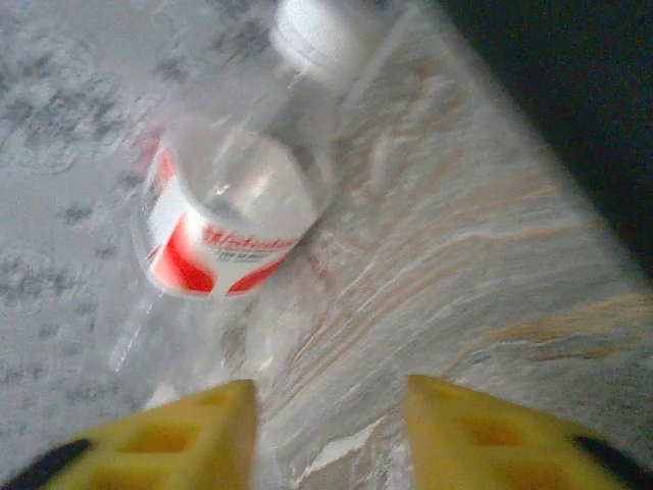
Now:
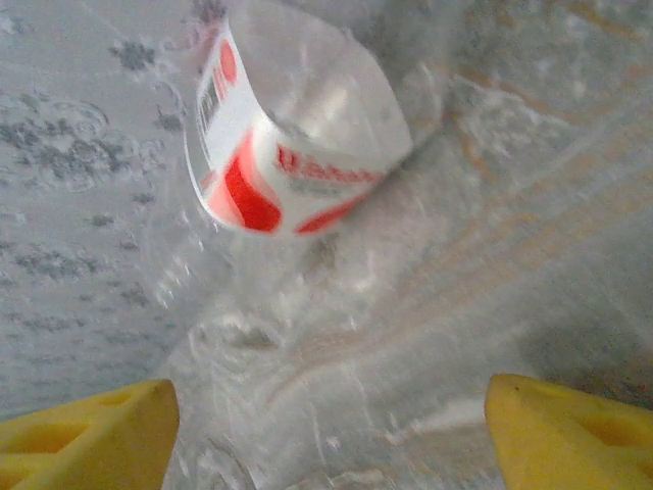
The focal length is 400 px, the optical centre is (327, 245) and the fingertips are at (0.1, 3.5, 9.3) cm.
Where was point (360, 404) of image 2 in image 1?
[271, 461]
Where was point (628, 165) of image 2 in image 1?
[389, 280]
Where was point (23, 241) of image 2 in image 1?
out of view
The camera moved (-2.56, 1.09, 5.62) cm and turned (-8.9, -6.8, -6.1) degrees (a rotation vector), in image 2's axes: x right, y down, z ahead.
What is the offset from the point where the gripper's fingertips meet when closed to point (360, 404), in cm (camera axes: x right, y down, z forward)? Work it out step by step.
Match in image 1: (271, 461)
Lens distortion: small
Without the rotation = (271, 461) rotated by (8.9, 6.8, 6.1) degrees = (303, 380)
Shift in x = 303 - 360 = -57 px
Pixels from centre = 303 - 327 = -24 px
Depth = (focal length * move right - pixels from centre * move ahead) / shift = (400 * (-2.56) - (-24) * 5.62) / (-57) = (-1024 - (-134.88)) / (-57) = -889.12 / (-57) = 15.6 cm
Right of the camera = (x - centre x) * depth / focal length = (360 - 327) * 15.6 / 400 = 1.3 cm
Down from the camera = (y - centre y) * depth / focal length = (404 - 245) * 15.6 / 400 = 6.2 cm
Offset = (right, down, depth) - fingertips = (1.3, 6.2, 15.6) - (0.1, 3.5, 9.3) = (1.2, 2.7, 6.3) cm
Between the fingers? no
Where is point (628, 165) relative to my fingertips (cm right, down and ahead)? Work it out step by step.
Match in image 1: (389, 280)
Lens distortion: small
Without the rotation = (389, 280) rotated by (8.9, 6.8, 6.1) degrees = (438, 227)
Shift in x = 438 - 628 = -190 px
Pixels from centre = 438 - 327 = 111 px
Depth = (focal length * move right - pixels from centre * move ahead) / shift = (400 * (-2.56) - 111 * 5.62) / (-190) = (-1024 - 623.82) / (-190) = -1647.82 / (-190) = 8.7 cm
Right of the camera = (x - centre x) * depth / focal length = (628 - 327) * 8.7 / 400 = 6.5 cm
Down from the camera = (y - centre y) * depth / focal length = (165 - 245) * 8.7 / 400 = -1.7 cm
Offset = (right, down, depth) - fingertips = (6.5, -1.7, 8.7) - (0.1, 3.5, 9.3) = (6.4, -5.2, -0.6) cm
Between the fingers? no
